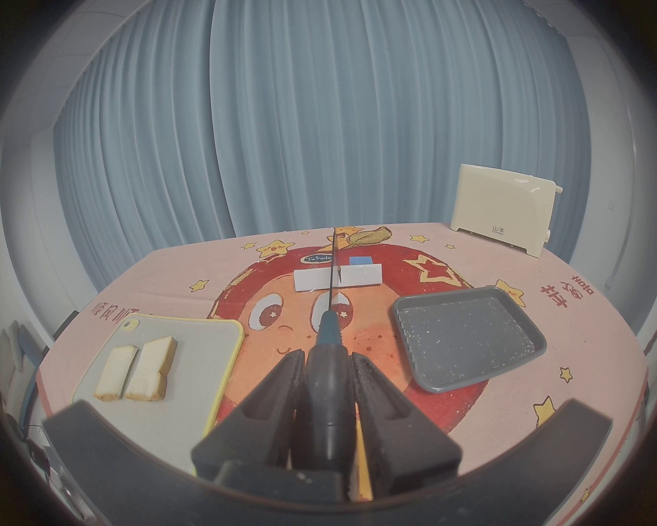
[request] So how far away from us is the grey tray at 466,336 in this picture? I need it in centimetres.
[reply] about 14.0 centimetres
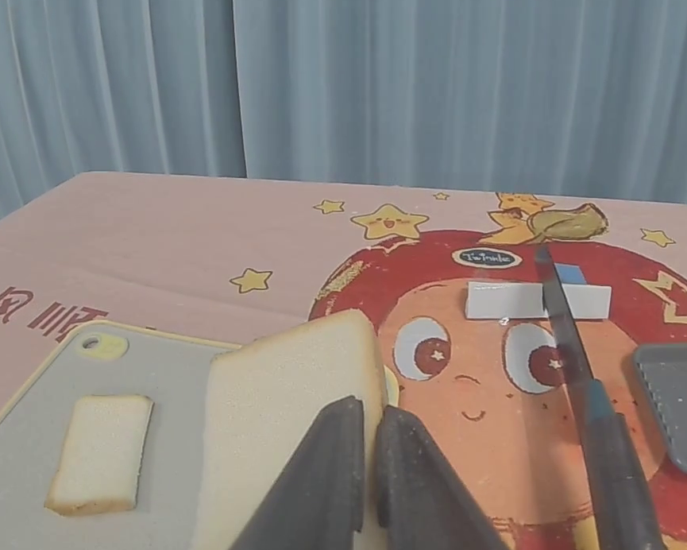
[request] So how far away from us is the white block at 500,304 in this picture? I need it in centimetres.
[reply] about 30.6 centimetres
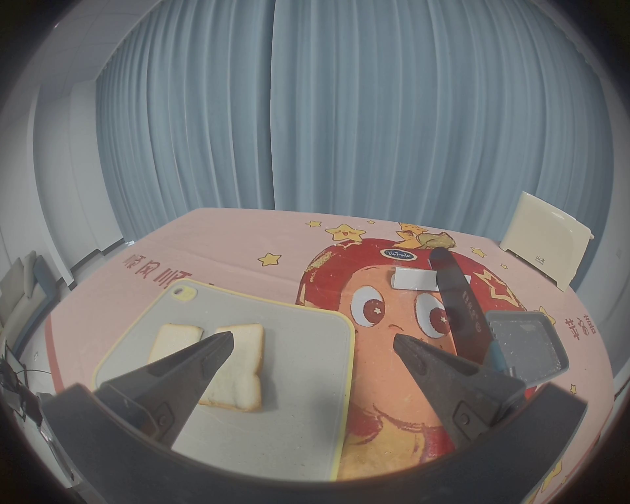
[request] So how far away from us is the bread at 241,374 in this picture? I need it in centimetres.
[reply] about 11.8 centimetres
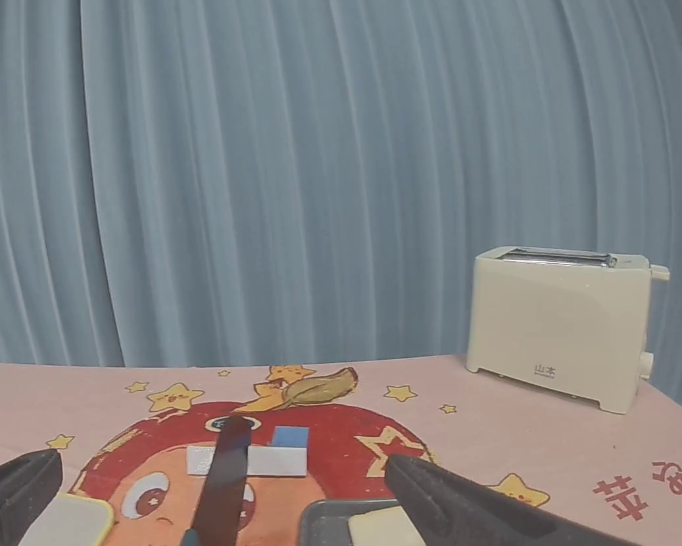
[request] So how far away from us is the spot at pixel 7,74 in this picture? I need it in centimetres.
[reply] about 76.0 centimetres
